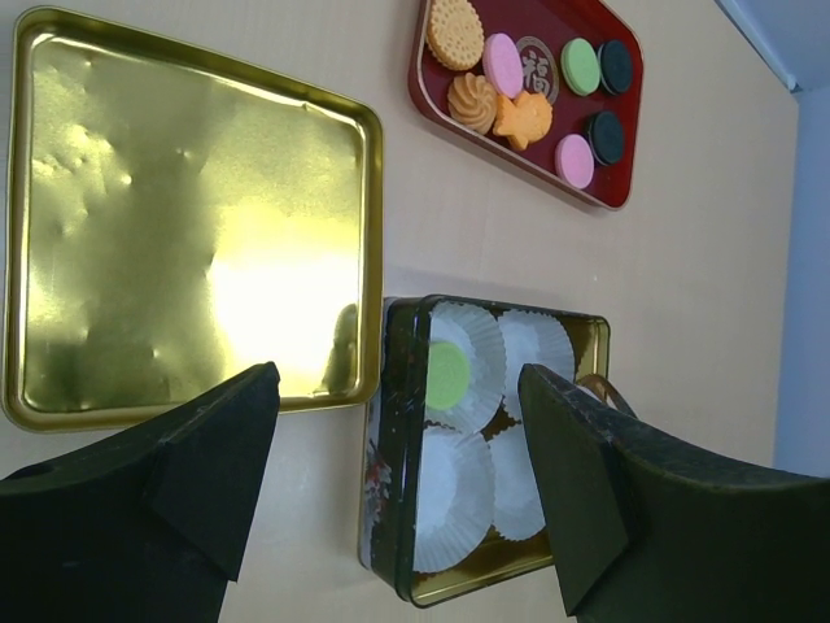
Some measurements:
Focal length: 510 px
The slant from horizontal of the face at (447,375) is 3 deg.
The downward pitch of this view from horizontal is 54 deg.
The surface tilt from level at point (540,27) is 1 deg.
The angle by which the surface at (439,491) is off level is 9 deg.
